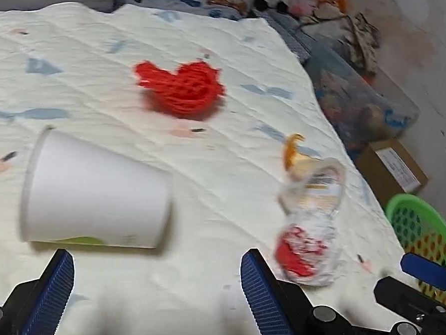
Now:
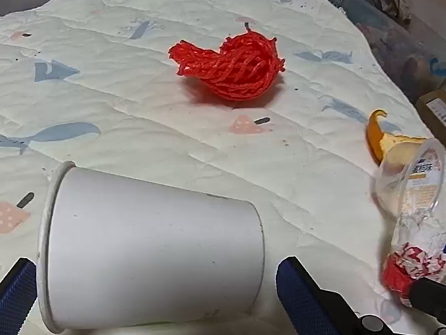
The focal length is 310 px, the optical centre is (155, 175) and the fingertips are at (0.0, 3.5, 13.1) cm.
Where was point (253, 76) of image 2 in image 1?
[195, 95]
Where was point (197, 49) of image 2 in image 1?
[156, 69]
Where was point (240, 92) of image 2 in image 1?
[183, 105]
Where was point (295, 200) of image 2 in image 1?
[210, 188]
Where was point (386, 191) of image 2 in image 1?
[288, 194]
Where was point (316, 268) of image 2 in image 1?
[219, 236]
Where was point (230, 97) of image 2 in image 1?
[175, 109]
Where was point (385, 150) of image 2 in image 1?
[294, 164]
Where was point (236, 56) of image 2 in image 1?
[184, 77]
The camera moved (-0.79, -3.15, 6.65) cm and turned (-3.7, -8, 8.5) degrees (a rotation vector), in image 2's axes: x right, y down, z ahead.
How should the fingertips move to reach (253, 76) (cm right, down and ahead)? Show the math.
In image 1: (195, 95)
Lens distortion: too large to triangulate
Depth by eye ≈ 21.5 cm
Right of the camera ≈ 7.4 cm
Down from the camera ≈ -7.4 cm
Offset = (right, down, depth) - fingertips = (7.4, -7.4, 21.5) - (0.0, 3.5, 13.1) = (7.4, -10.9, 8.4) cm
Is that point where the fingertips would close? no
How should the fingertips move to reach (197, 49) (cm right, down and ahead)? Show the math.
In image 1: (156, 69)
Lens distortion: too large to triangulate
Depth by eye ≈ 22.4 cm
Right of the camera ≈ 3.3 cm
Down from the camera ≈ -9.7 cm
Offset = (right, down, depth) - fingertips = (3.3, -9.7, 22.4) - (0.0, 3.5, 13.1) = (3.3, -13.2, 9.3) cm
Is that point where the fingertips would close? no
